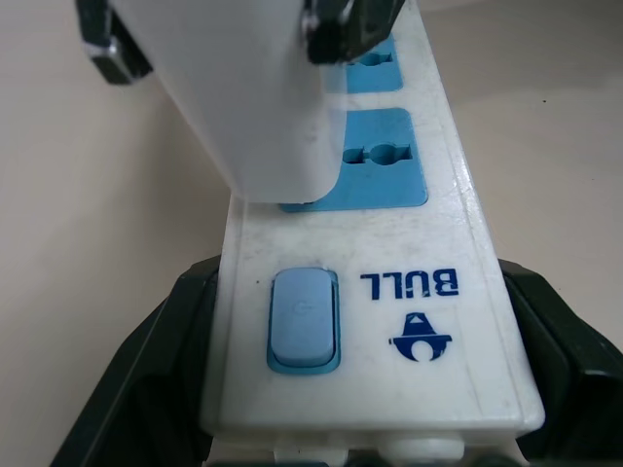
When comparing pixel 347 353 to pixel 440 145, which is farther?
pixel 440 145

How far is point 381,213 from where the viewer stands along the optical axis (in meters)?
0.081

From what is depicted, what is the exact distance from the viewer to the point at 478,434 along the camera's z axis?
6.3 centimetres

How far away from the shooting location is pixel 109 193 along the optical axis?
0.466ft

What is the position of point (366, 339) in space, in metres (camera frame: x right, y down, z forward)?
(0.010, 0.018, 0.068)

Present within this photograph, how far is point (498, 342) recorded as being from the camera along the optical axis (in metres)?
0.065

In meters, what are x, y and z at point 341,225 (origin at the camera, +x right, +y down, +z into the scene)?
(0.006, -0.002, 0.080)

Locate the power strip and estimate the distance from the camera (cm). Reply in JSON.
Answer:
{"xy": [389, 293], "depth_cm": 7.2}

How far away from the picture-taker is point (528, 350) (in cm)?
6.8

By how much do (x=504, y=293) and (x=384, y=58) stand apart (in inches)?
2.76

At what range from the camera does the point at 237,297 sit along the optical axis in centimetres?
7.3

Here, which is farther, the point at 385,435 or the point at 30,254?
the point at 30,254

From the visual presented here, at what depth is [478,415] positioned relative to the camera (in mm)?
61

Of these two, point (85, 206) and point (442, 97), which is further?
point (85, 206)

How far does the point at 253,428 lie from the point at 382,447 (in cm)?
2.2

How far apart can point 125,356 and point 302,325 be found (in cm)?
3.0

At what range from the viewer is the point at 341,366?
0.217 ft
